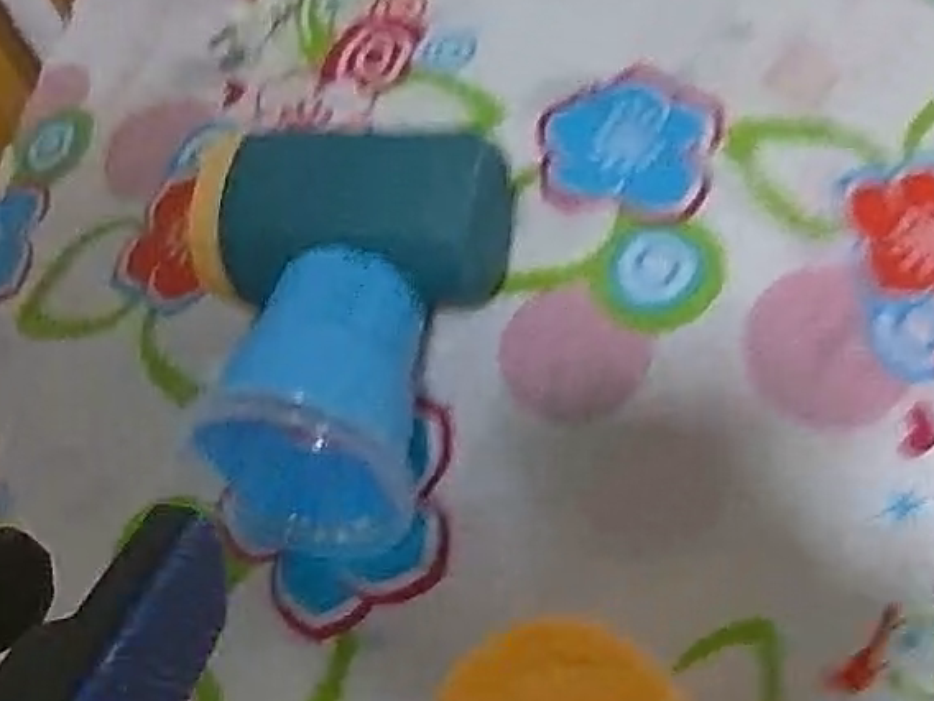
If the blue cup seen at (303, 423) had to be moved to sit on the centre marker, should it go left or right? right
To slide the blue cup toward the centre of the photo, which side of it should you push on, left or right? left
